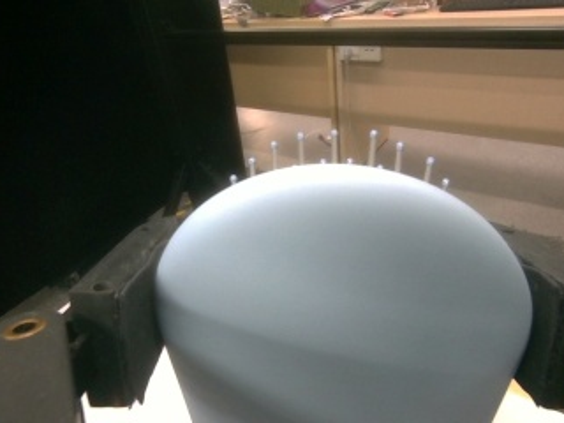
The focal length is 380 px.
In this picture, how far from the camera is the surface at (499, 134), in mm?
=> ~1408 mm
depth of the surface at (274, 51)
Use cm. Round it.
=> ~169 cm
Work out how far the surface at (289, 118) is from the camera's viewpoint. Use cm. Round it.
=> ~269 cm
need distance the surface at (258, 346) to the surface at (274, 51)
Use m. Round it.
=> ~1.78 m
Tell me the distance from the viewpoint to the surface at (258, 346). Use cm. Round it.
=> ~7 cm
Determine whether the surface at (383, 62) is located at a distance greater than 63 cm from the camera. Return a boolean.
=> true
